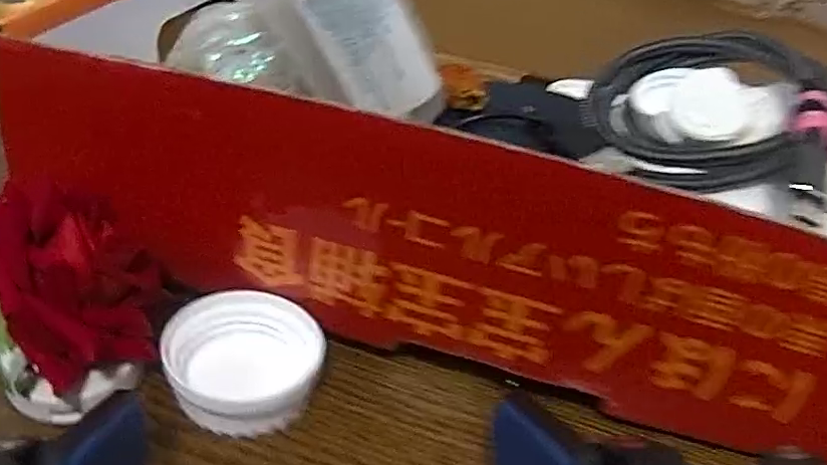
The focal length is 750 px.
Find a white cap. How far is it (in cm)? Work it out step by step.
Position in the image: (243, 358)
Endpoints: (161, 364), (324, 364)
Apparent size = 324 − 161 = 163 px
Real size ≈ 4.1 cm
Distance = focal length × real size / apparent size = 750 × 4.1 / 163 = 18.9 cm
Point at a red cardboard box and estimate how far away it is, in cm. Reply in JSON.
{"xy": [524, 257], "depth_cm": 16.8}
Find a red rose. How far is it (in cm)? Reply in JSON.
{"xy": [67, 277], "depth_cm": 17.4}
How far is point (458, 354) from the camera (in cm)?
19.3
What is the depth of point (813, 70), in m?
0.204
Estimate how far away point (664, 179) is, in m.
0.205
